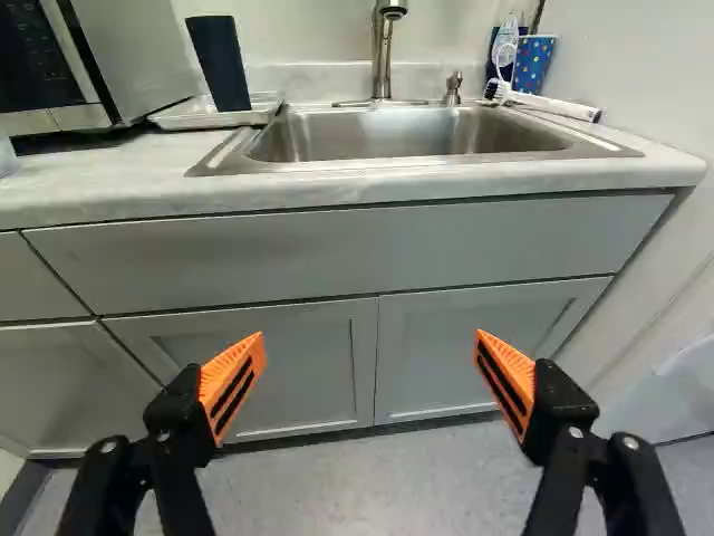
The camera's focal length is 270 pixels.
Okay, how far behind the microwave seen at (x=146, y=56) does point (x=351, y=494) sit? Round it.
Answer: About 0.28 metres.
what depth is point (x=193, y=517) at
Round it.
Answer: About 0.08 metres.
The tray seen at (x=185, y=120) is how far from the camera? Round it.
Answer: About 0.51 metres.
